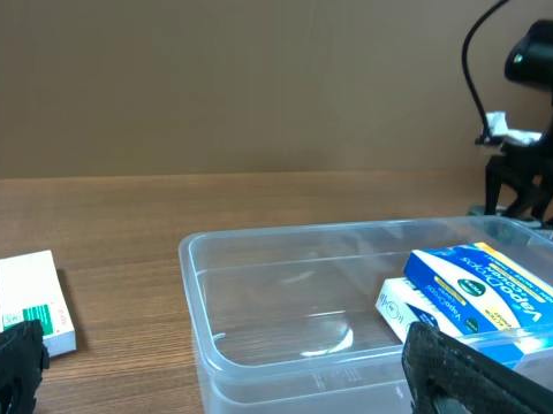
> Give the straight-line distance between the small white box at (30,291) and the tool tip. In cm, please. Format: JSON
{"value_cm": 28.2}
